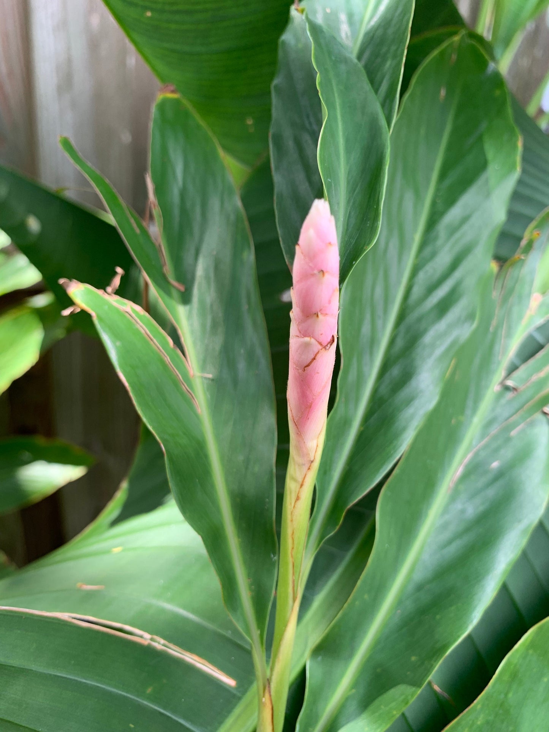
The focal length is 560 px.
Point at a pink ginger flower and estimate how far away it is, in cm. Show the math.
Pixel: (312, 331)
Edge pixels: (305, 469), (320, 199)
Apparent size = √((320 − 305)² + (469 − 199)²) = 270 px
True size ≈ 12.5 cm
Distance = focal length × true size ÷ apparent size = 560 × 12.5 ÷ 270 = 25.9 cm
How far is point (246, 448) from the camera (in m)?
0.385
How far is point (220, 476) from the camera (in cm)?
37.4
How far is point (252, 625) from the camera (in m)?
0.363
